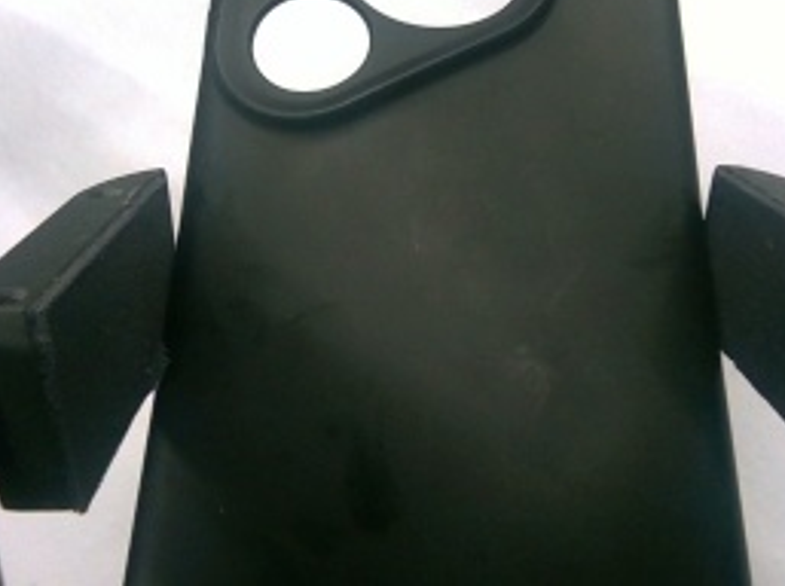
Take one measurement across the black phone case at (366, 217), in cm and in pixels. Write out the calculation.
Real size ≈ 7.8 cm
Endpoints: (183, 217), (699, 219)
Size in the image = √((699 − 183)² + (219 − 217)²) = 516 px
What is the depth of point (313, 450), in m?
0.086
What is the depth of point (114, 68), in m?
0.260
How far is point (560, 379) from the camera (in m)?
0.088
